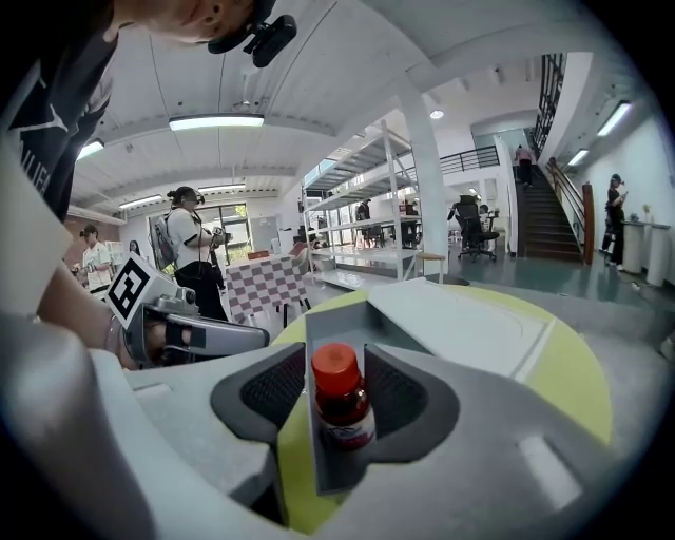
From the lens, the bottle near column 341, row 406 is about 0.083 metres away.
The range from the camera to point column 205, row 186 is 3.455 metres.
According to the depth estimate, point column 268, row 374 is 0.067 metres from the camera.
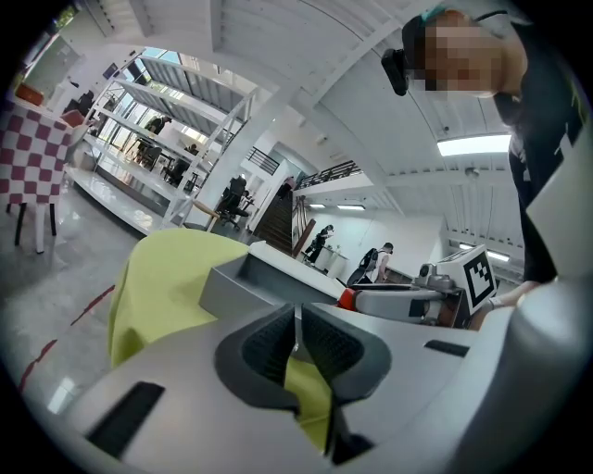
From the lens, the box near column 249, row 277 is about 0.276 metres away.
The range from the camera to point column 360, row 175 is 3.145 metres.
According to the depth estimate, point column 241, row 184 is 2.916 metres from the camera.
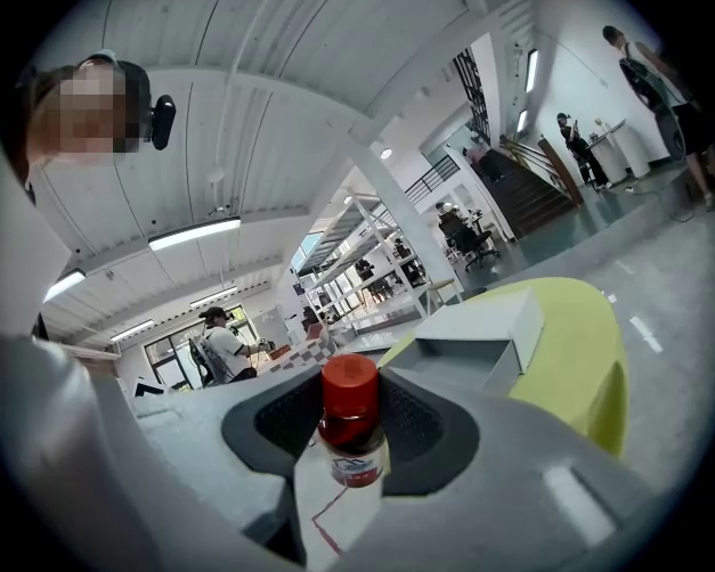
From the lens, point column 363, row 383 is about 0.092 metres away.
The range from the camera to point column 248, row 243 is 3.019 metres.
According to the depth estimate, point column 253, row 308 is 4.435 metres from the camera.
